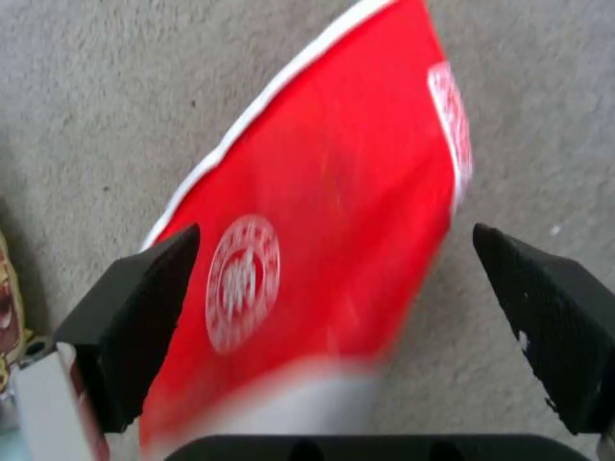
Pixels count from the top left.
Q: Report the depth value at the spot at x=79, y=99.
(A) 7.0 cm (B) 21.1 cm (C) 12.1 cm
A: B
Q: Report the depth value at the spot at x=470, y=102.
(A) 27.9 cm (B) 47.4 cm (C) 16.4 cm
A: C
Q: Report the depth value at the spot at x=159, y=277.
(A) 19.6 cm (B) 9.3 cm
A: B
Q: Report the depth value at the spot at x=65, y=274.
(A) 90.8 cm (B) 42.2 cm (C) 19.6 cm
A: C
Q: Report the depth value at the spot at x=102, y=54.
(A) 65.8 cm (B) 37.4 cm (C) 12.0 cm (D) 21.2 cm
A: D
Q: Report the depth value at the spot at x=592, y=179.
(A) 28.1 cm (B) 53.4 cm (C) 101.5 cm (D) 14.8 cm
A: D
